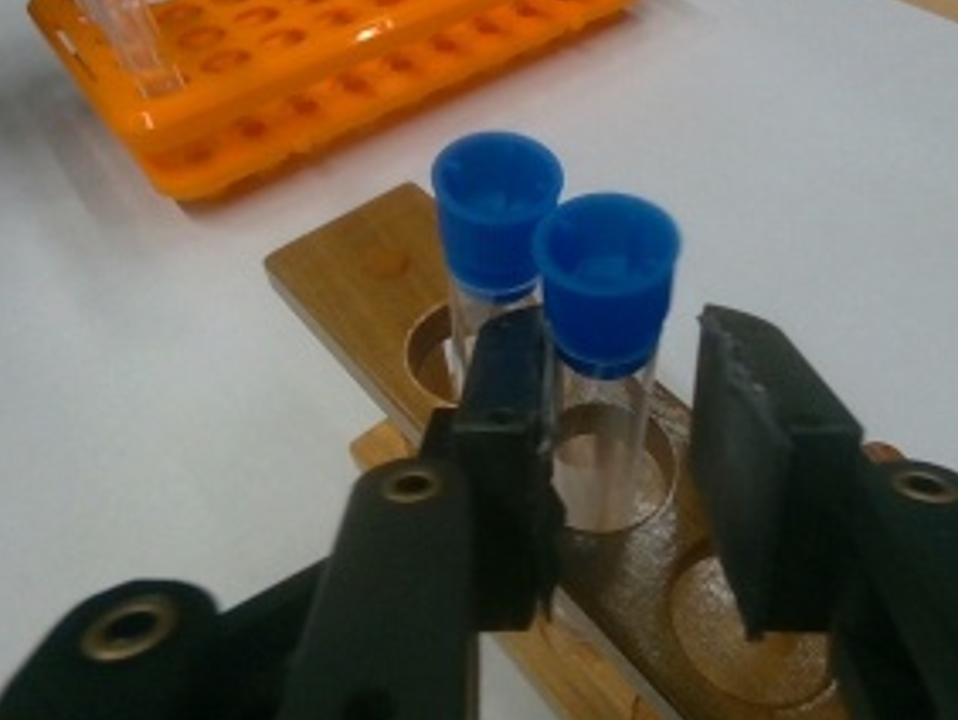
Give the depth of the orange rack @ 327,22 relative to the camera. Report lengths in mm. 283 millimetres
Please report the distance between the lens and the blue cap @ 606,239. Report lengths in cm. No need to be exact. 8 centimetres
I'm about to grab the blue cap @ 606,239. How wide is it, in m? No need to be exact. 0.01 metres
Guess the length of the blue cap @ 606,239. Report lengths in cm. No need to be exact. 2 centimetres
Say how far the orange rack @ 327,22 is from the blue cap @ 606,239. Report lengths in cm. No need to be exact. 25 centimetres
